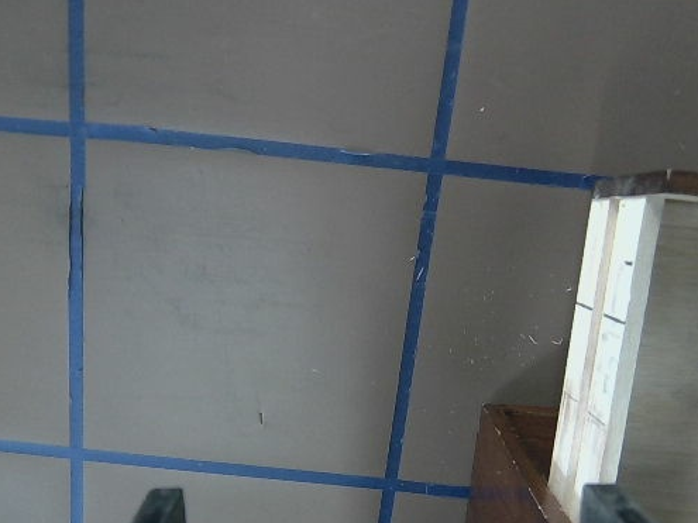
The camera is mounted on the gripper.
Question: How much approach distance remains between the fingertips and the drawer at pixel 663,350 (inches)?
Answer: Around 7.6 in.

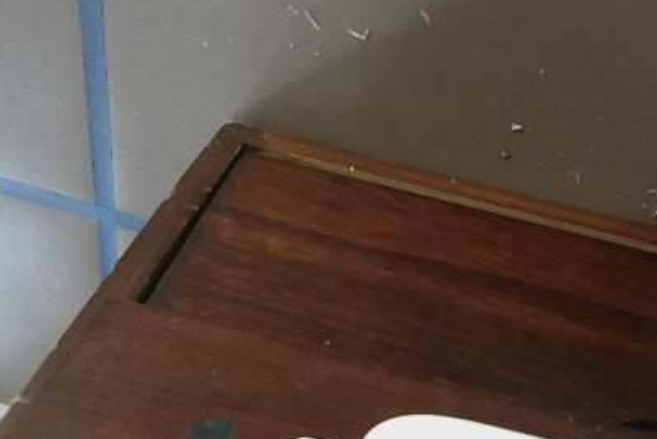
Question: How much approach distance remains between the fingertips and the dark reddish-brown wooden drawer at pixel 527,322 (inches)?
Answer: Around 3.6 in.

